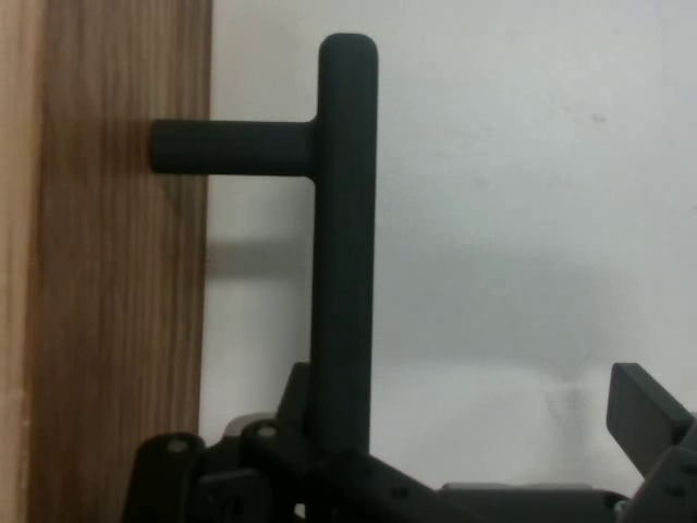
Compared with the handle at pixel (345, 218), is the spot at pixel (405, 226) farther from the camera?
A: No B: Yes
B

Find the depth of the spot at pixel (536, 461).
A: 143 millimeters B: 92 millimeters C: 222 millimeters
C

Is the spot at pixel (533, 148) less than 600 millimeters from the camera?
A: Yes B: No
A

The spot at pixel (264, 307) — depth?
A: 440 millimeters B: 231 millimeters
B

